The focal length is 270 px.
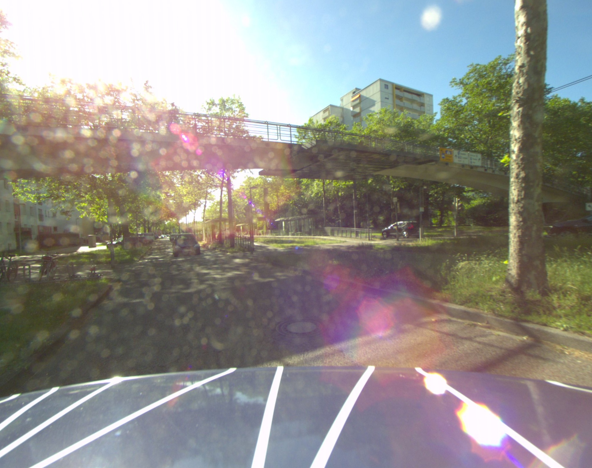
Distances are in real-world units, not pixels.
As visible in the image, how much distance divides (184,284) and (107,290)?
2.19 meters

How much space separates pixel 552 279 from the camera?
4413 millimetres

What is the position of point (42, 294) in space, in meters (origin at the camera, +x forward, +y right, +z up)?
(7.04, -7.03, -1.67)

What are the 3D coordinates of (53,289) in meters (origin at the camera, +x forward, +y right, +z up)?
(7.67, -7.29, -1.67)

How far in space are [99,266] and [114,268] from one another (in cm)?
227

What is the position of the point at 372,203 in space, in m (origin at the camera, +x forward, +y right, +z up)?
(51.07, 13.97, 5.68)

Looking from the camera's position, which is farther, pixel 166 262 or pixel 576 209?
pixel 576 209

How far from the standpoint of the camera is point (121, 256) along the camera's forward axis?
18286mm

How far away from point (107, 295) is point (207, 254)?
11.0 meters

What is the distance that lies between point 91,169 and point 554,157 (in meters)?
53.3

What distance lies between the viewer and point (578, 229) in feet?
49.2

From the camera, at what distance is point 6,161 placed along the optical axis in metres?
8.74

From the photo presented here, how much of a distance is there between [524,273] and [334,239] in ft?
66.2

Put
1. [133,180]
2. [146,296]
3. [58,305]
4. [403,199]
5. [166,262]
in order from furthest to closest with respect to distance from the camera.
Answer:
[403,199], [133,180], [166,262], [146,296], [58,305]

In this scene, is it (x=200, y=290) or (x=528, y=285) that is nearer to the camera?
(x=528, y=285)

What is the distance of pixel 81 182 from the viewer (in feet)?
78.6

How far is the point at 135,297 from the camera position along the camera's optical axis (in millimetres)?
7340

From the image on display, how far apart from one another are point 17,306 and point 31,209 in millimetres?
47149

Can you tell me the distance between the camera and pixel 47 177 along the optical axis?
10.1 m

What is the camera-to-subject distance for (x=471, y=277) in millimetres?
6167

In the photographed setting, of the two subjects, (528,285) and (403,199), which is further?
(403,199)

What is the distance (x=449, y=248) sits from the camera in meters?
14.3

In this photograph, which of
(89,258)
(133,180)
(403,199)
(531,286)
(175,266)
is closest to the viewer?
(531,286)
